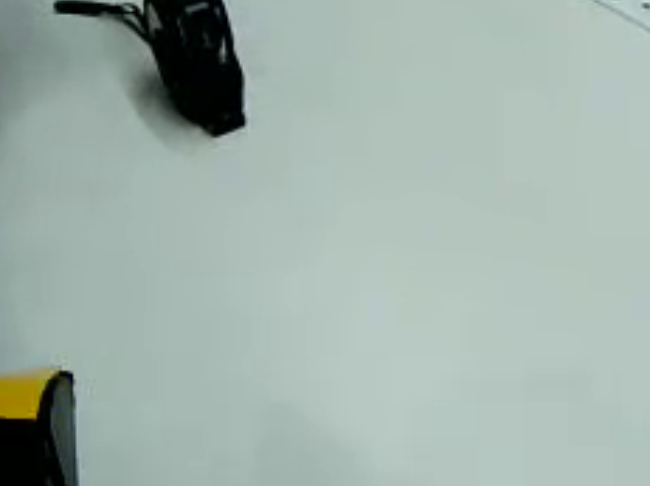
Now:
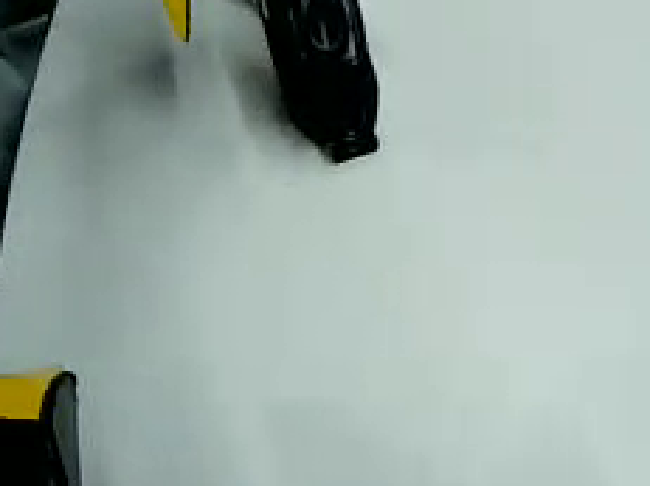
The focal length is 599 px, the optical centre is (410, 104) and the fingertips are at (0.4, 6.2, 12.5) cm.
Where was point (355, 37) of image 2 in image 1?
[225, 41]
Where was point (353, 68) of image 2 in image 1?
[224, 65]
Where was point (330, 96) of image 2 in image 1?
[209, 86]
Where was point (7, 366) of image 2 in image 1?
out of view
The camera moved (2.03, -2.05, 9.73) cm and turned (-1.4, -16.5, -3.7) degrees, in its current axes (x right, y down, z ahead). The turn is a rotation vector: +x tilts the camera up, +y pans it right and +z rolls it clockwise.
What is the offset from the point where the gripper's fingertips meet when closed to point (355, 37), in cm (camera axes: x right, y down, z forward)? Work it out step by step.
Same point in image 1: (225, 41)
Lens distortion: too large to triangulate
Depth by eye ~ 27.6 cm
Right of the camera = (x - centre x) * depth / focal length = (355 - 410) * 27.6 / 599 = -2.5 cm
Down from the camera = (y - centre y) * depth / focal length = (37 - 104) * 27.6 / 599 = -3.1 cm
From the fingertips = (right, down, depth) - fingertips = (-2.5, -3.1, 27.6) - (0.4, 6.2, 12.5) = (-2.9, -9.3, 15.1) cm
Between the fingers? no
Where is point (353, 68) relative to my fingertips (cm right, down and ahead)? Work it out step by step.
Same point in image 1: (224, 65)
Lens distortion: too large to triangulate
Depth by eye ~ 27.8 cm
Right of the camera = (x - centre x) * depth / focal length = (353 - 410) * 27.8 / 599 = -2.6 cm
Down from the camera = (y - centre y) * depth / focal length = (68 - 104) * 27.8 / 599 = -1.7 cm
From the fingertips = (right, down, depth) - fingertips = (-2.6, -1.7, 27.8) - (0.4, 6.2, 12.5) = (-3.0, -7.9, 15.3) cm
Between the fingers? no
